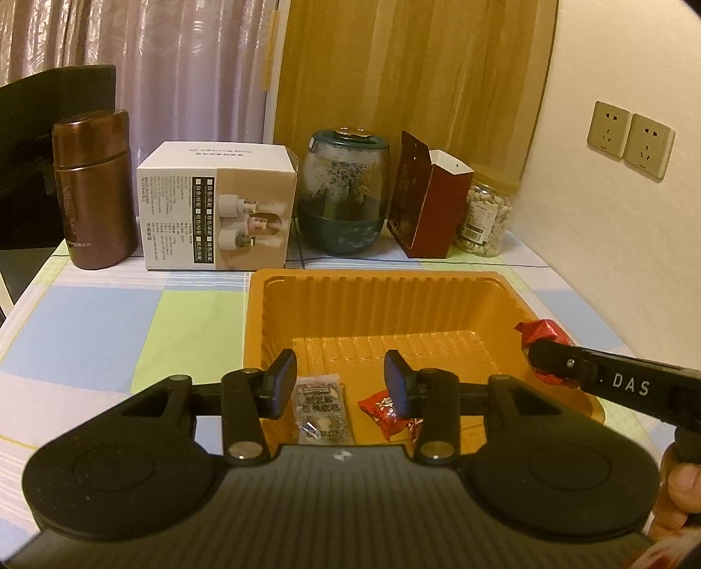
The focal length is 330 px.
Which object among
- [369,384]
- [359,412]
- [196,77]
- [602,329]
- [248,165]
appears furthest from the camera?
[196,77]

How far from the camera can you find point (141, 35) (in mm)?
822

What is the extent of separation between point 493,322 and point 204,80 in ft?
4.141

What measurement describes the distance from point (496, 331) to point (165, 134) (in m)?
1.345

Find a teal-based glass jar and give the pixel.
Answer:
[343, 192]

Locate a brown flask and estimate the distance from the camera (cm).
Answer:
(94, 192), 30.0 cm

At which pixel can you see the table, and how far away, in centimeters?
(109, 332), 27.0 centimeters

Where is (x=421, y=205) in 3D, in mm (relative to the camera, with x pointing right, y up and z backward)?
(111, 99, -442)

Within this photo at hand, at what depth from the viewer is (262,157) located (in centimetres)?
37.4

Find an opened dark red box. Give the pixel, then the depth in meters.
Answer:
[426, 205], 0.438 meters

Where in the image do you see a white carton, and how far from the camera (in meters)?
[217,210], 0.345 meters

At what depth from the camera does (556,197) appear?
1.719ft

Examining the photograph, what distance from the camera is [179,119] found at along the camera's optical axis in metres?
1.094

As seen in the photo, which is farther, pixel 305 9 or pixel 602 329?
pixel 602 329

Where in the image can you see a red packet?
(385, 410)

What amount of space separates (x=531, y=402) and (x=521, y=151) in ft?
2.149

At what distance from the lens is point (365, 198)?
1.338 ft

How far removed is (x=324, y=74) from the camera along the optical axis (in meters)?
0.422

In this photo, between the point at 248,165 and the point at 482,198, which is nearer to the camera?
the point at 248,165

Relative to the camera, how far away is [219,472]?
5.3 centimetres

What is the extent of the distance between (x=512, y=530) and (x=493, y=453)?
0.020m

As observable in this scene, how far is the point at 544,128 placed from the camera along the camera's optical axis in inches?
20.64

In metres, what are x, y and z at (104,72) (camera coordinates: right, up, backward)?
(-0.561, 0.485, -0.502)
